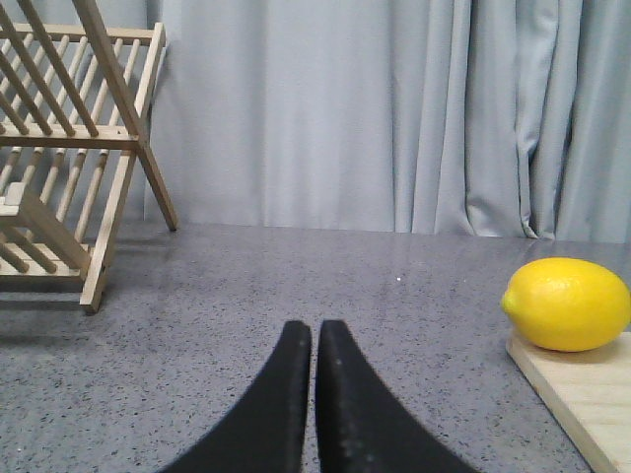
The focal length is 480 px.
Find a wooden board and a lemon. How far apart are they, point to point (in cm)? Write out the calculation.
Wooden board: pixel (584, 386), depth: about 30.7 cm
Lemon: pixel (568, 304), depth: about 32.2 cm
Offset across the image: about 4.9 cm
Depth offset = 32.2 - 30.7 = 1.5 cm
Straight-line distance = sqrt(offset across the image^2 + depth offset^2) = sqrt(4.9^2 + 1.5^2) = 5.1 cm
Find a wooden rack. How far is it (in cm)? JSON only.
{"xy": [75, 99], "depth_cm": 44.9}
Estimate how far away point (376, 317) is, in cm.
43.7
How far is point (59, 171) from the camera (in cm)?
50.4
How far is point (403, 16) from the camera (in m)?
0.69
